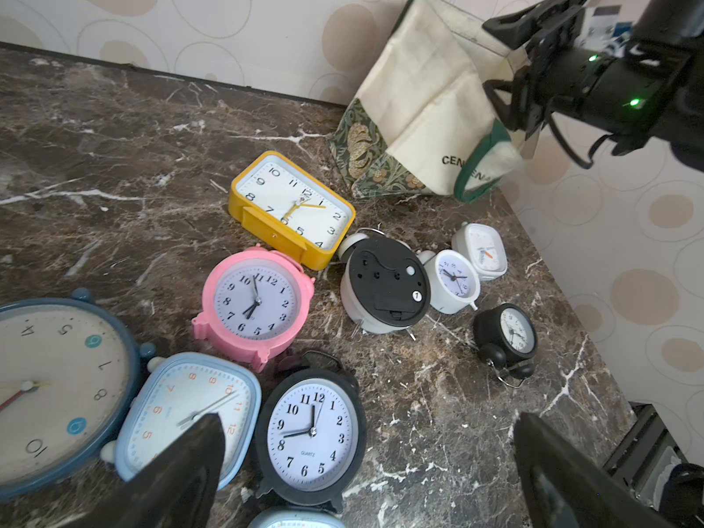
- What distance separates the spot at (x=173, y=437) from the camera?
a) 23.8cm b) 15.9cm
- a
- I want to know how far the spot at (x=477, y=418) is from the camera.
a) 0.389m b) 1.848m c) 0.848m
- a
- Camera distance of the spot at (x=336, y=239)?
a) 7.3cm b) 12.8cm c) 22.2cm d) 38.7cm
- d
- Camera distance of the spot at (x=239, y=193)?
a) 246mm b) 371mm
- b
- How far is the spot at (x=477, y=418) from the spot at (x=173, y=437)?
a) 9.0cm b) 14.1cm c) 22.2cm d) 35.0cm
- d
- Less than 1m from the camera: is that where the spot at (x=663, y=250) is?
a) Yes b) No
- a
